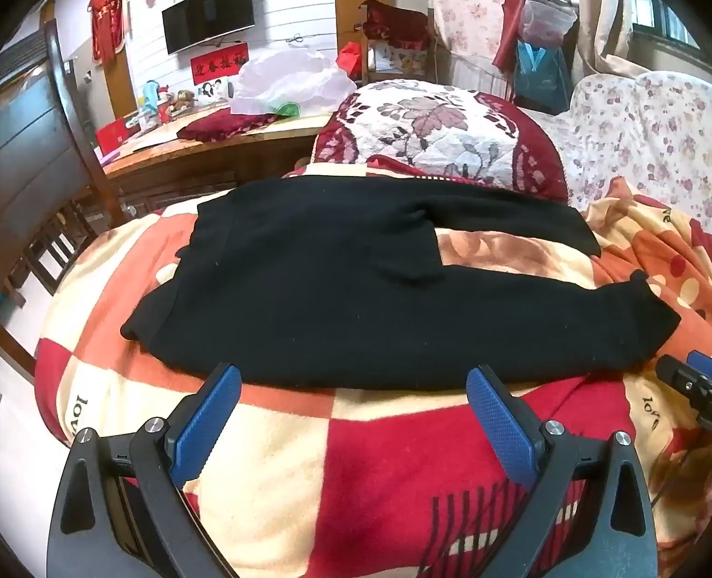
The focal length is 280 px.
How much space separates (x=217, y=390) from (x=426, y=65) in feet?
5.381

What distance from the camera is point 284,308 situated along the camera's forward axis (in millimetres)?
217

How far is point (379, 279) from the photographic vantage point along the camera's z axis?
24.6 cm

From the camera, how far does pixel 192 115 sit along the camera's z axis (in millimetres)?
1158

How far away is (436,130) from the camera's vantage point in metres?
0.444

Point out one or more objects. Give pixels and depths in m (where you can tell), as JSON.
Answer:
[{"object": "floral sofa cover", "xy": [656, 130]}, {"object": "wooden table", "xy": [182, 148], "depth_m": 0.636}, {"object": "floral cushion", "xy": [431, 130], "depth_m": 0.445}, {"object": "white bag", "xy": [288, 84], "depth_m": 0.621}]

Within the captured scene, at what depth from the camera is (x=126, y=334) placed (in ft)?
0.641

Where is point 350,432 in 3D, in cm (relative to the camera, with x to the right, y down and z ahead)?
(-0.3, 9.6, 17.1)

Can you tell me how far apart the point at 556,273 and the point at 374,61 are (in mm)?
1445

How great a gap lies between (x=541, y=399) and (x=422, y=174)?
1.261 feet

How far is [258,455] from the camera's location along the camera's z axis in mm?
144

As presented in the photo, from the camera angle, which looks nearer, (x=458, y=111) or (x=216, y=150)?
(x=458, y=111)

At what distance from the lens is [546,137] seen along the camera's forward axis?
44.6cm

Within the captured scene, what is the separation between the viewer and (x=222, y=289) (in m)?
0.225

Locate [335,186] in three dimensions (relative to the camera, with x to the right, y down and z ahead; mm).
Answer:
(-25, -128, 338)

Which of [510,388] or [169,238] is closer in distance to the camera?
[510,388]

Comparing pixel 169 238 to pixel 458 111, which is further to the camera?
pixel 458 111

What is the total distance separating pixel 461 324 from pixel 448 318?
0.012 metres
